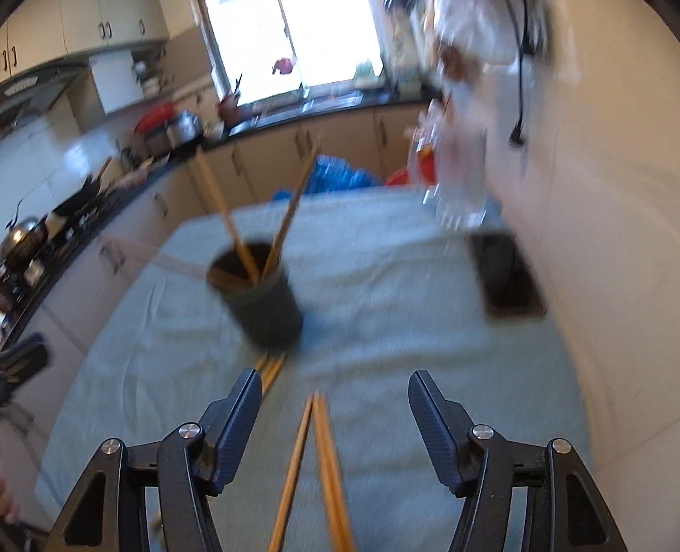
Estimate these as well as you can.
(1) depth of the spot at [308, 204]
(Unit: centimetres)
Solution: about 55.9 cm
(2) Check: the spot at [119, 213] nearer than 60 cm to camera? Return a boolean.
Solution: false
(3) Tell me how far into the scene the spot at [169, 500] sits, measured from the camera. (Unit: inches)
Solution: about 1.6 in
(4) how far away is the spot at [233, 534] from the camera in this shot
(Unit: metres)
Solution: about 0.154 m
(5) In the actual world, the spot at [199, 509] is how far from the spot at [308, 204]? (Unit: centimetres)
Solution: about 55.3 cm
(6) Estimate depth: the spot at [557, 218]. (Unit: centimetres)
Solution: about 41.1 cm
